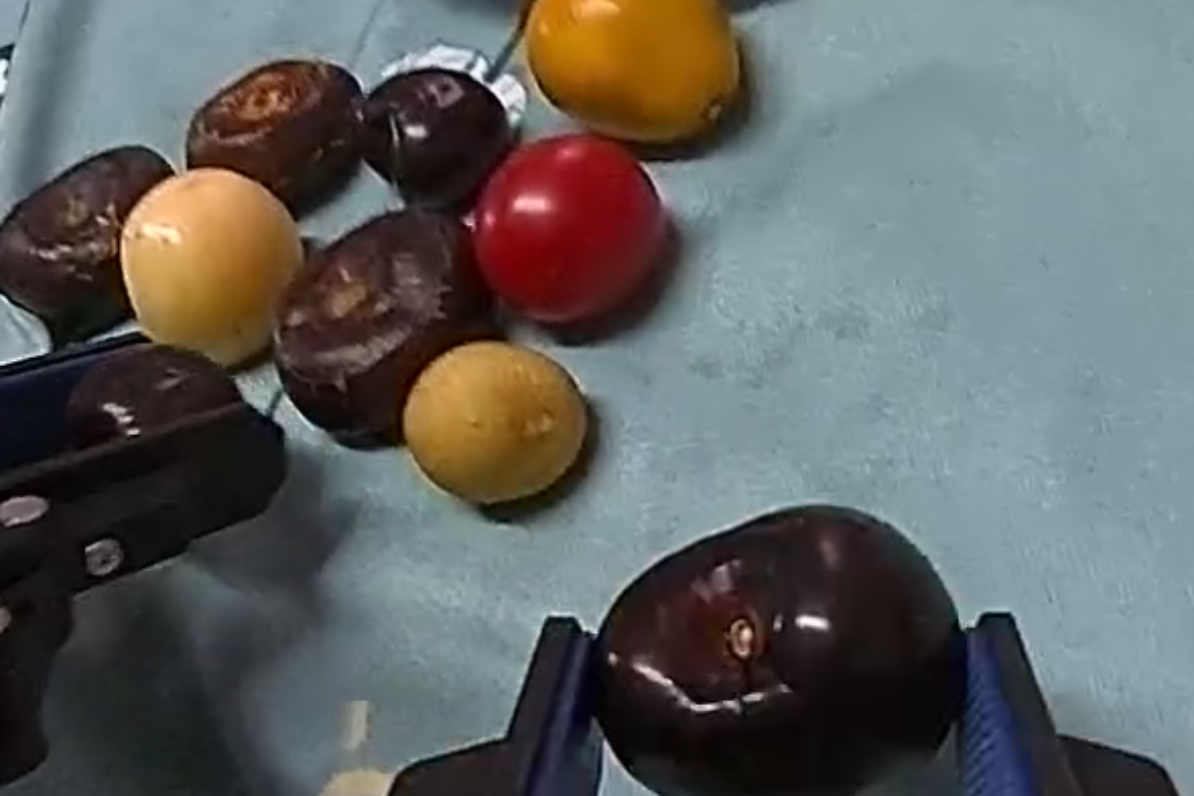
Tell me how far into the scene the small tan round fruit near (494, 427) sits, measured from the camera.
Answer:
7.2 in
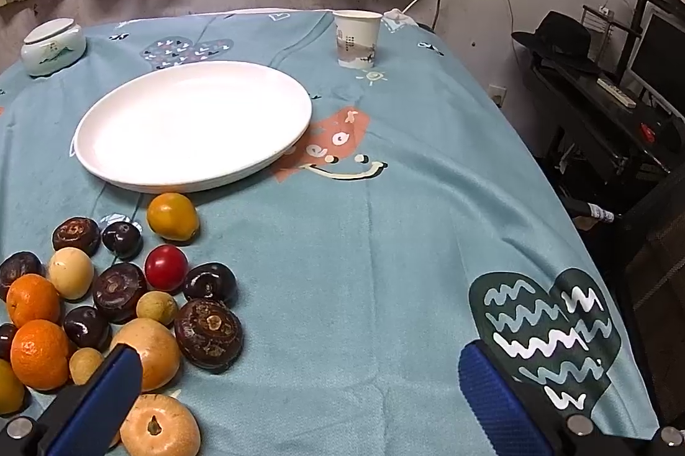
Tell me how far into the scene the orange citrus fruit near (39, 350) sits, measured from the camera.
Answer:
7.2 in
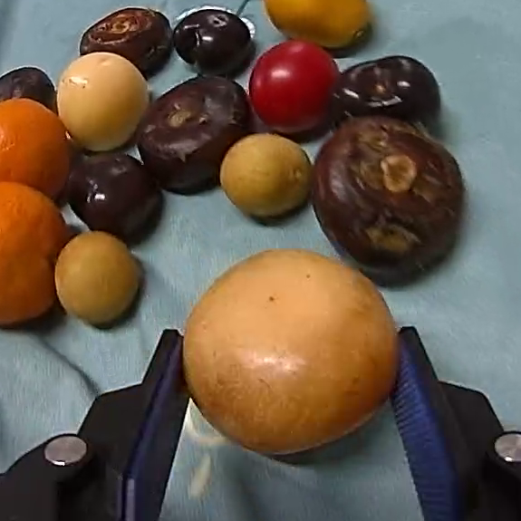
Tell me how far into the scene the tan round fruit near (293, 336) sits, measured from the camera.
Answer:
4.0 in
